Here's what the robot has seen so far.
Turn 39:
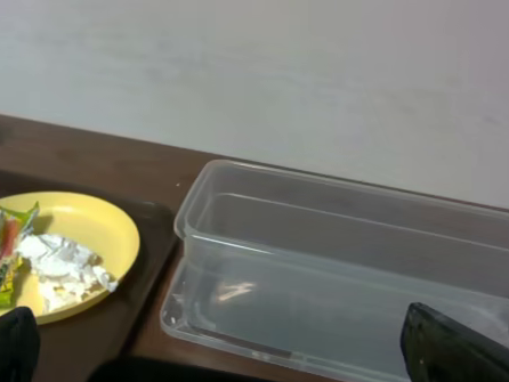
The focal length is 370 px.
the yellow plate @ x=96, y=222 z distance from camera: 40.7 centimeters
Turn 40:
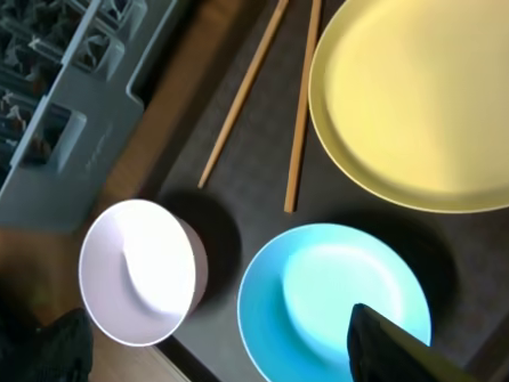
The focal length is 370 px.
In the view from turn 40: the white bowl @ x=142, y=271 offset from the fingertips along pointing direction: 22.5 centimeters
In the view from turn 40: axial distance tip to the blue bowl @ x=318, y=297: 15.4 centimeters
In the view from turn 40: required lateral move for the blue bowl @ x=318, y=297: Right
